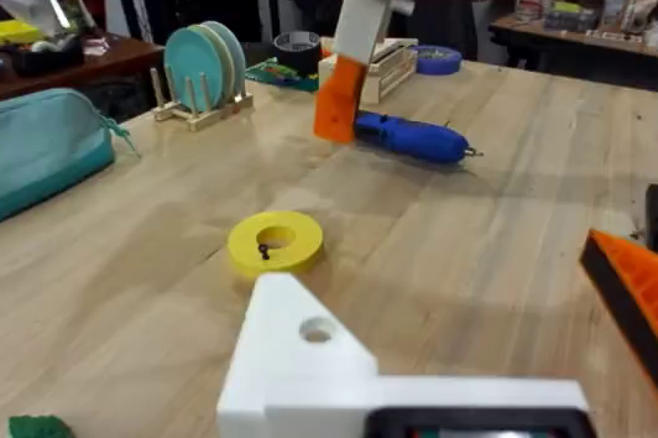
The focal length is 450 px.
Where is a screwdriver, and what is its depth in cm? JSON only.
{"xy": [426, 141], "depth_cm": 56.7}
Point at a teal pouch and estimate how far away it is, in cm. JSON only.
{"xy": [47, 136], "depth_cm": 49.0}
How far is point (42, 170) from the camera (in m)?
0.480
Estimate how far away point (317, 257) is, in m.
0.426
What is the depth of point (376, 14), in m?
0.348
